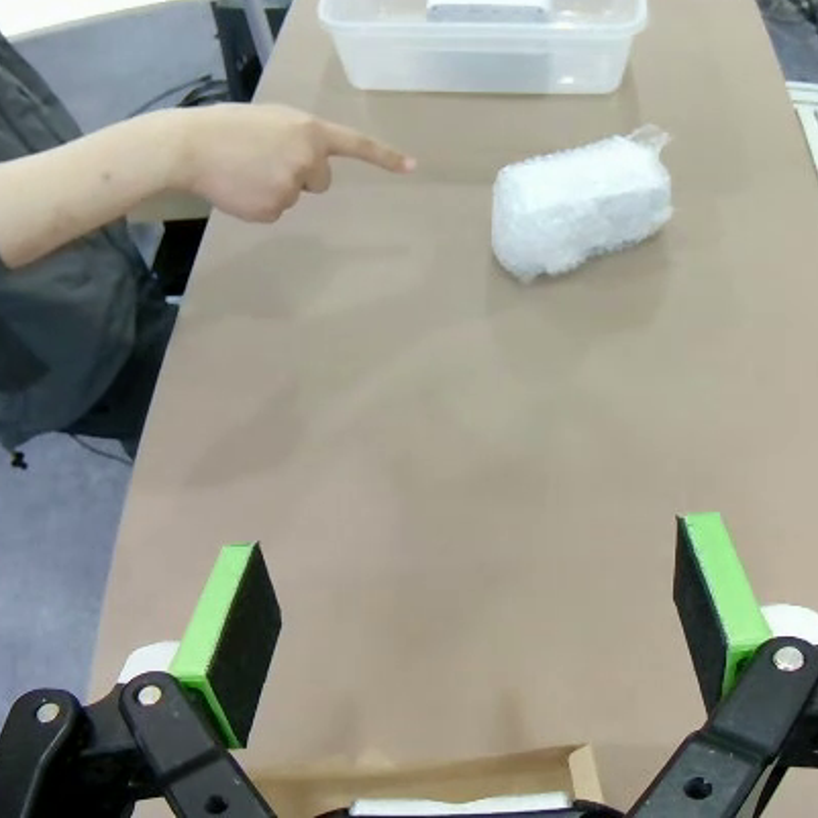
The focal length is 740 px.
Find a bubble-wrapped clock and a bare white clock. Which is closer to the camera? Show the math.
Bubble-wrapped clock: pixel (580, 207), depth ~ 57.2 cm
Bare white clock: pixel (488, 1), depth ~ 72.8 cm
Depths: 57.2 < 72.8
Answer: bubble-wrapped clock
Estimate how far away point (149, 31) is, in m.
2.45
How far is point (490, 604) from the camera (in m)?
0.49
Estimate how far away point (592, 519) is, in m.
0.52
